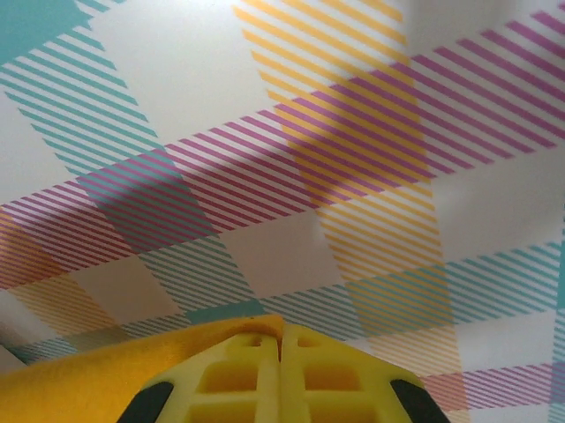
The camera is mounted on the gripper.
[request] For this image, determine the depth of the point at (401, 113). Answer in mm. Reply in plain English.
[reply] Judging by eye, the point at (401, 113) is 226 millimeters from the camera.
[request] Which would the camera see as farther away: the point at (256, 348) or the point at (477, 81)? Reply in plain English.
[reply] Of the point at (256, 348) and the point at (477, 81), the one sitting further away is the point at (477, 81).
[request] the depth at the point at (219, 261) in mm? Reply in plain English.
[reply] The z-distance from the camera to the point at (219, 261) is 320 millimeters.
